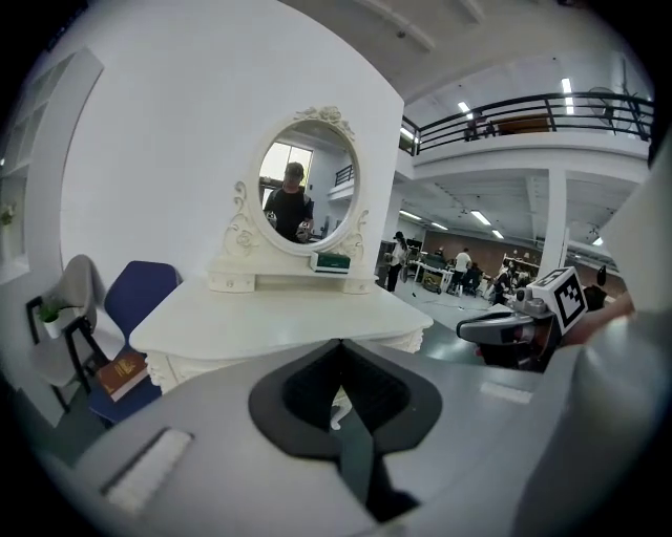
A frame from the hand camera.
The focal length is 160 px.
Operator: From the camera, how far is the point at [455, 360]? Measure in m. A rough figure will do. Just the number.
Robot: 1.3
Operator: Camera distance of the point at [408, 188]? Measure in m. A rough figure will do. Just the number.
Robot: 3.3
Operator: How far away does the point at [455, 155] sit from the point where this was shot? Measure in m. A rough figure will do. Just the number.
Robot: 1.8
Operator: Quick one: depth of the point at [434, 135]? Measure in m. A rough figure will do. Just the number.
Robot: 2.3
Operator: The point at [312, 296] is how far from the camera? Measure in m. A rough figure will do. Just the number.
Robot: 0.6
Operator: Based on this photo, what's the distance between the point at [455, 360] and the point at [194, 297]? Measure in m. A rough figure will do. Just the number.
Robot: 2.2
Operator: Estimate the distance between the camera and the point at [194, 297]. Measure in m. A rough figure will do. Just the number.
Robot: 0.4
